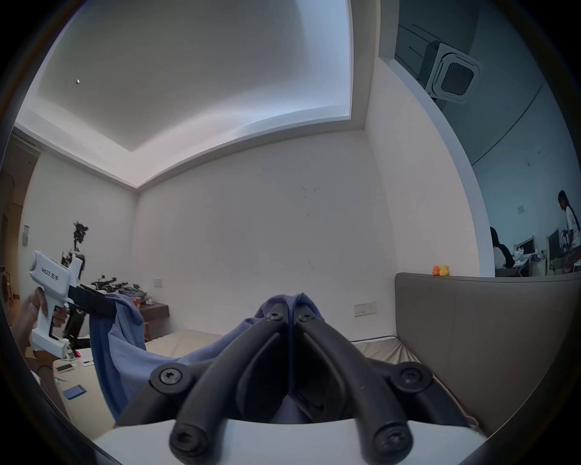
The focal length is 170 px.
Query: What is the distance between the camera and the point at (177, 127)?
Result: Approximately 1.32 meters.
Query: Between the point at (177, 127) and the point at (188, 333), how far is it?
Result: I get 2.14 meters.
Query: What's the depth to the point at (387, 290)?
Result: Close to 1.12 meters.
